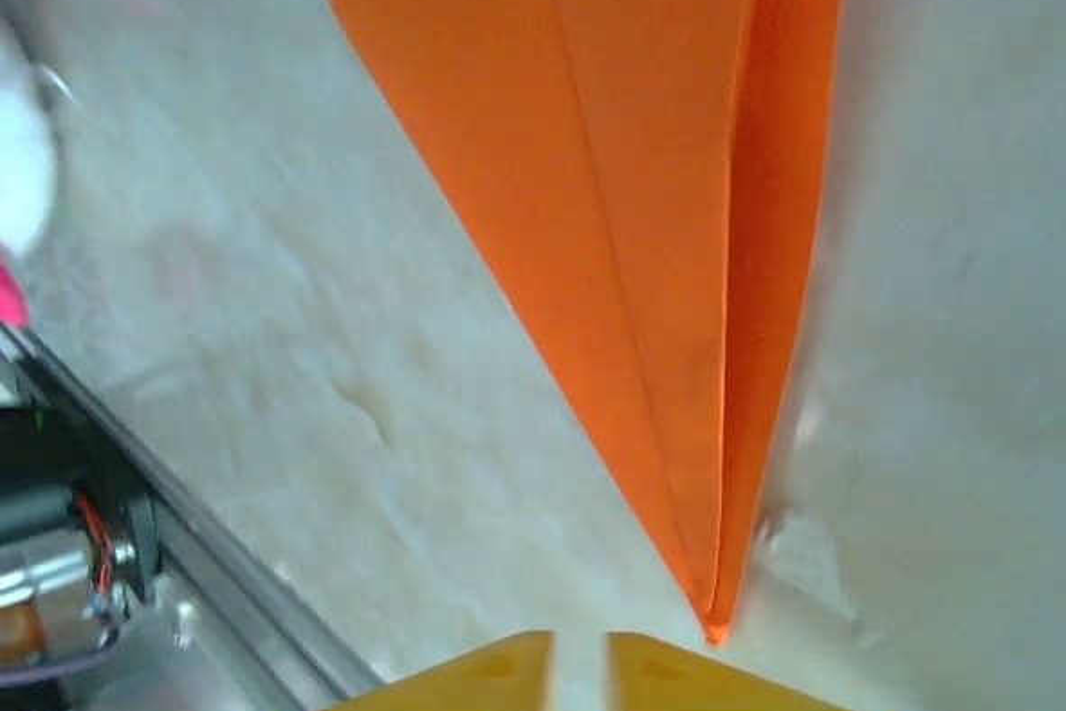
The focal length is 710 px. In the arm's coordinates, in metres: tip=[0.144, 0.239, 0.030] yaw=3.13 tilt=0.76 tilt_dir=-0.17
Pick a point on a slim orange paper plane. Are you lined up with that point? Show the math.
Slim orange paper plane: pixel (615, 116)
Where the gripper would land, going straight down: (697, 582)
Offset right in the picture ≈ -0.020 m
Offset up in the picture ≈ 0.069 m
Picture right, in the arm's axes = (cos(yaw), sin(yaw)) = (cos(3.13), sin(3.13)) = (-1.000, 0.012)
Picture up, in the arm's axes = (-sin(yaw), cos(yaw)) = (-0.012, -1.000)
Move = offset right × picture right + offset up × picture up = -0.020 × (-1.000, 0.012) + 0.069 × (-0.012, -1.000) = (0.019, -0.069) m
Target = tip + move = (0.144, 0.239) + (0.019, -0.069) = (0.163, 0.170) m
Distance to move = √(0.019² + (-0.069)²) = 0.072 m
Lined up (within 0.02 m)? 0.072 ≥ 0.02, so no
